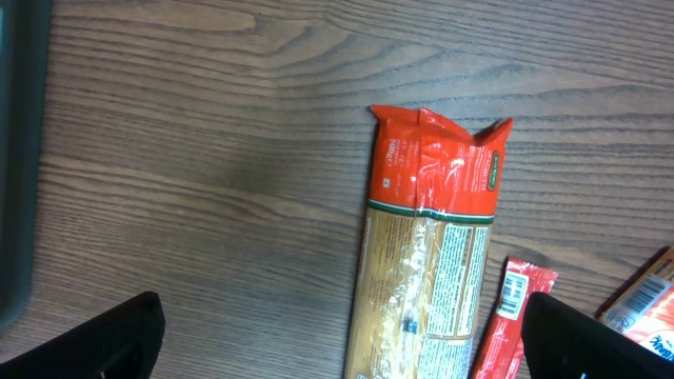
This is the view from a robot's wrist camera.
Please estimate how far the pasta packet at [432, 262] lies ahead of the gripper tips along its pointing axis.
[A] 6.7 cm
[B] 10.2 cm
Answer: B
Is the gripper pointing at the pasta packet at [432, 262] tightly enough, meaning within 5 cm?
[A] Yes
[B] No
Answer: B
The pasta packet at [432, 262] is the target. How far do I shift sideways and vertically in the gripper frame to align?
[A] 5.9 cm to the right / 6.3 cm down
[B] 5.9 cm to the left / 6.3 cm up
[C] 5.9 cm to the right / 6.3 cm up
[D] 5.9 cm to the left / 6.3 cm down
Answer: A
